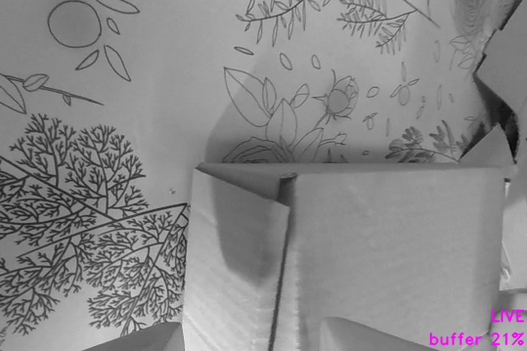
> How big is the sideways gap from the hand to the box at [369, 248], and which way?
My estimate is 3.7 centimeters right.
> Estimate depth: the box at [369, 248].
Depth: 12.0 centimeters.
